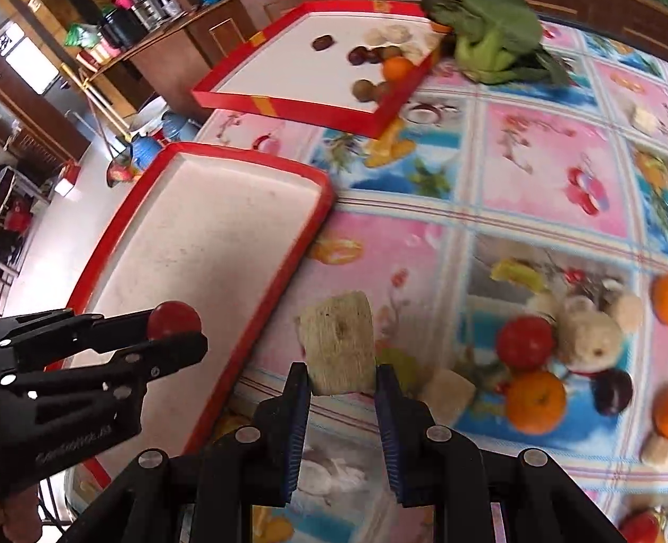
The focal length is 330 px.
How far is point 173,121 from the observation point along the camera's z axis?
1.328 meters

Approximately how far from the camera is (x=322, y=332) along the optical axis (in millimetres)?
113

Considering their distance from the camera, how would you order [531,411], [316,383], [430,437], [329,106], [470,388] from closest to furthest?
[430,437] → [316,383] → [531,411] → [470,388] → [329,106]

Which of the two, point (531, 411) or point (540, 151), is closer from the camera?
point (531, 411)

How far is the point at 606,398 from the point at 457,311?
11.0 cm

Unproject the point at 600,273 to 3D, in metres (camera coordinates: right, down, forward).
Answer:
(0.179, -0.001, 0.166)

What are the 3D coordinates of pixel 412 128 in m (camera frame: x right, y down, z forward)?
(0.069, -0.127, 0.262)

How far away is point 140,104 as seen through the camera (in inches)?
62.36

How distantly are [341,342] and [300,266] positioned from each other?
0.425ft

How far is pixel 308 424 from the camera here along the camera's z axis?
0.186 meters

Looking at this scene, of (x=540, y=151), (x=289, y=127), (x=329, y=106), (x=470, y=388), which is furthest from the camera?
(x=289, y=127)

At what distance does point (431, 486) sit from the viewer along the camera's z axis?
6.2 centimetres

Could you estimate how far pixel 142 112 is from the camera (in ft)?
4.953

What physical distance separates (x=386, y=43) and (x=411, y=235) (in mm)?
280

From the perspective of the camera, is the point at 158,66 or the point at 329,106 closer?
the point at 329,106

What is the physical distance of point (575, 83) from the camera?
0.239 meters

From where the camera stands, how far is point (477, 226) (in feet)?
0.678

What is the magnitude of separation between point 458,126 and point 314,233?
6.26 inches

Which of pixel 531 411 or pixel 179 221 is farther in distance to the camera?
pixel 179 221

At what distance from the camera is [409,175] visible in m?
0.240

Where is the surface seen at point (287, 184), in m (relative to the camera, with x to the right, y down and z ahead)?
(-0.037, -0.070, 0.256)

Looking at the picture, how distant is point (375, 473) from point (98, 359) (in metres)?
0.265

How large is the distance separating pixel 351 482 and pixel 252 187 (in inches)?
9.44
